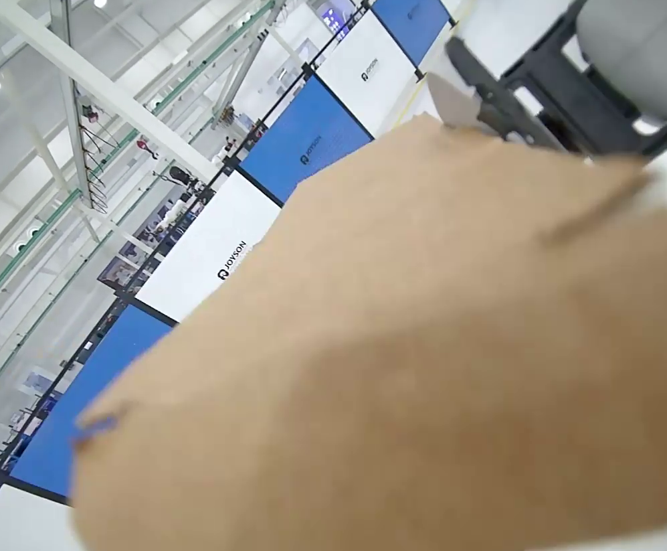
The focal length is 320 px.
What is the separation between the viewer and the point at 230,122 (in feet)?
20.439

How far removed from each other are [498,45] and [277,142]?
2.236 meters

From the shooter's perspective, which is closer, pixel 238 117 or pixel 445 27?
pixel 445 27

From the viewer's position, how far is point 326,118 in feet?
11.184

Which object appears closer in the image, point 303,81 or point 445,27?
point 303,81

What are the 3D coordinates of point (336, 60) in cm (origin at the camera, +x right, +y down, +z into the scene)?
(3.6, -232.5, 350.9)

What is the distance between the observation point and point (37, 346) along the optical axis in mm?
5379

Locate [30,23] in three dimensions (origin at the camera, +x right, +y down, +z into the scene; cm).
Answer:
(-236.1, -197.0, 235.6)

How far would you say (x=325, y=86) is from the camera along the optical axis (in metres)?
3.417

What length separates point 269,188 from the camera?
120.29 inches

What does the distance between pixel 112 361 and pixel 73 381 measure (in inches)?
10.50

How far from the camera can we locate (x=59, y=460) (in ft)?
6.833

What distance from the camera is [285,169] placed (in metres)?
3.145

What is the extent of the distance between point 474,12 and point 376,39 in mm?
1573

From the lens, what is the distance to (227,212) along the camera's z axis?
282.9 cm

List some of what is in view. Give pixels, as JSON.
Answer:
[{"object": "carton", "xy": [433, 359]}]

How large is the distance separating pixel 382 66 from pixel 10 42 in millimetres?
3681
